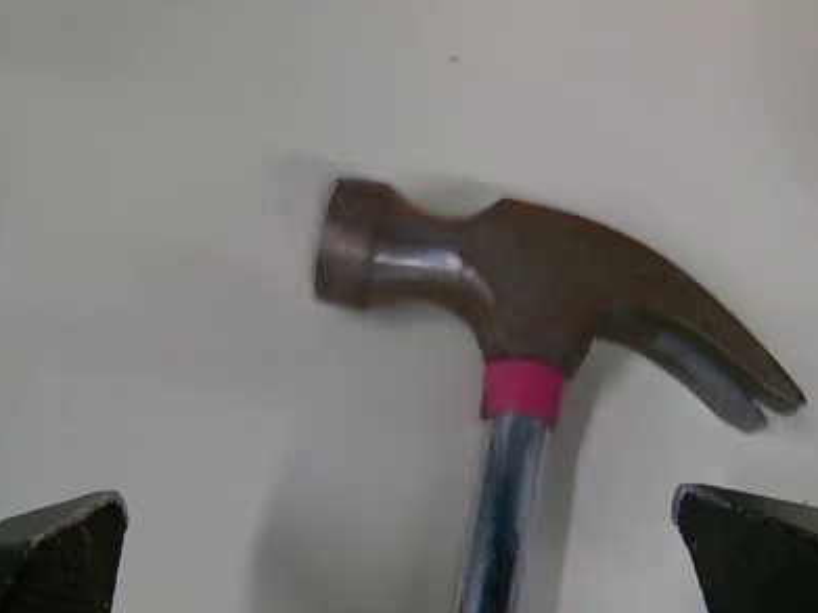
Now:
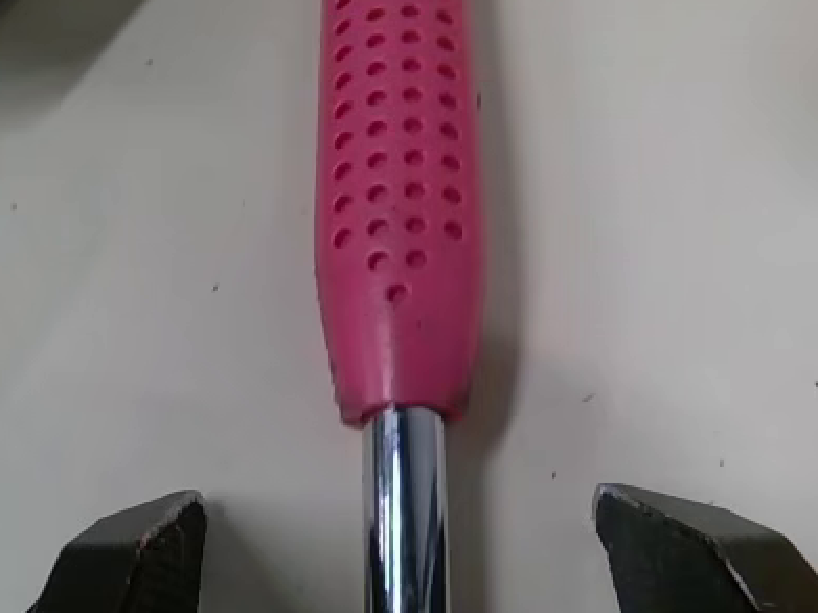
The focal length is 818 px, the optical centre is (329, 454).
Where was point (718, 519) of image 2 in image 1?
on the gripper
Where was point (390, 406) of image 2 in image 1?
moved
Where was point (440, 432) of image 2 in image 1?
moved
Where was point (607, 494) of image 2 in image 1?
on the gripper
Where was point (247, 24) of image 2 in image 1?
out of view
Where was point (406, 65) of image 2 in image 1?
out of view
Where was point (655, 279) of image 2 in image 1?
out of view
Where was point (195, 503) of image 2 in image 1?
on the gripper
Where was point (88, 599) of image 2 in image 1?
on the gripper
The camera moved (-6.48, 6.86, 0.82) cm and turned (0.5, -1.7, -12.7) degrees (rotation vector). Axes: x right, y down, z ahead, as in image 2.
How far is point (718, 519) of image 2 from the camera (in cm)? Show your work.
Same point in image 1: it moves with the camera, so can't triangulate
Depth ≈ 8.2 cm
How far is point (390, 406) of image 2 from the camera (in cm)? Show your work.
Same point in image 1: it moved, so can't triangulate
Depth ≈ 9.7 cm
